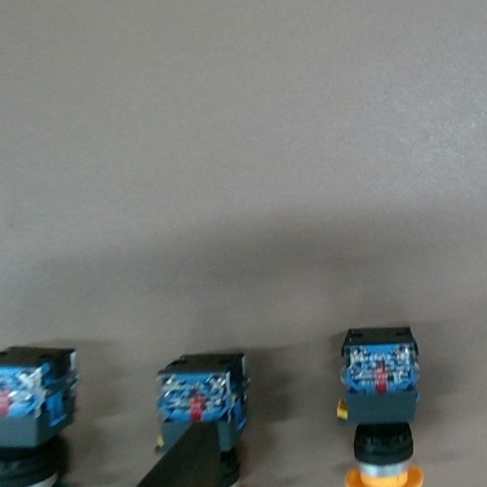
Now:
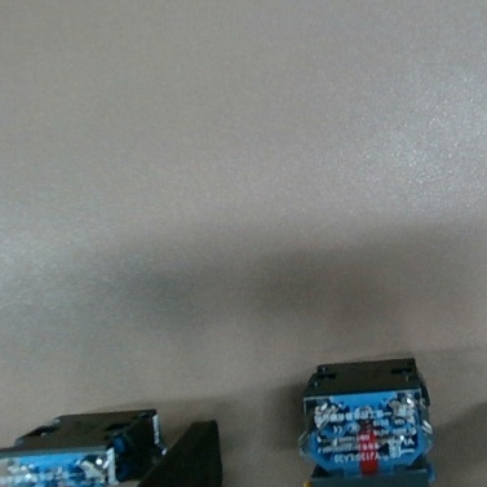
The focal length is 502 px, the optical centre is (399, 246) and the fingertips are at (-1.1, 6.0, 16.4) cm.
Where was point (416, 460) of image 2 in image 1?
[409, 385]
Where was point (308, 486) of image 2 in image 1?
[343, 400]
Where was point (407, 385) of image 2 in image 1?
[405, 341]
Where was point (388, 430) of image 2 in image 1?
[393, 367]
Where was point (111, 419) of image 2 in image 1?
[219, 357]
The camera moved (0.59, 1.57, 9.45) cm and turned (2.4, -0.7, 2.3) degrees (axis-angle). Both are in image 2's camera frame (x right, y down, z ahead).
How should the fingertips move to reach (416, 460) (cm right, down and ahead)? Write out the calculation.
Match in image 1: (409, 385)
Lens distortion: small
Without the rotation = (409, 385) rotated by (-2.4, 0.7, -2.3) degrees = (421, 407)
Shift in y = 407 − 460 = -53 px
Pixels from centre = 407 − 246 = 161 px
Depth = (focal length × move down − pixels from centre × move ahead) / shift = (502 × 1.57 − 161 × 9.45) / (-53) = (788.14 − 1521.45) / (-53) = -733.31 / (-53) = 13.8 cm
Right of the camera = (x − centre x) × depth / focal length = (416 − 399) × 13.8 / 502 = 0.5 cm
Down from the camera = (y − centre y) × depth / focal length = (460 − 246) × 13.8 / 502 = 5.9 cm
Offset = (right, down, depth) − fingertips = (0.5, 5.9, 13.8) − (-1.1, 6.0, 16.4) = (1.6, -0.1, -2.6) cm
Between the fingers? maybe
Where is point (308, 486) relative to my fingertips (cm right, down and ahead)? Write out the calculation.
Match in image 1: (343, 400)
Lens distortion: small
Without the rotation = (343, 400) rotated by (-2.4, 0.7, -2.3) degrees = (355, 425)
Shift in y = 425 − 486 = -61 px
Pixels from centre = 425 − 246 = 179 px
Depth = (focal length × move down − pixels from centre × move ahead) / shift = (502 × 1.57 − 179 × 9.45) / (-61) = (788.14 − 1691.55) / (-61) = -903.41 / (-61) = 14.8 cm
Right of the camera = (x − centre x) × depth / focal length = (308 − 399) × 14.8 / 502 = -2.7 cm
Down from the camera = (y − centre y) × depth / focal length = (486 − 246) × 14.8 / 502 = 7.1 cm
Offset = (right, down, depth) − fingertips = (-2.7, 7.1, 14.8) − (-1.1, 6.0, 16.4) = (-1.6, 1.1, -1.6) cm
Between the fingers? yes
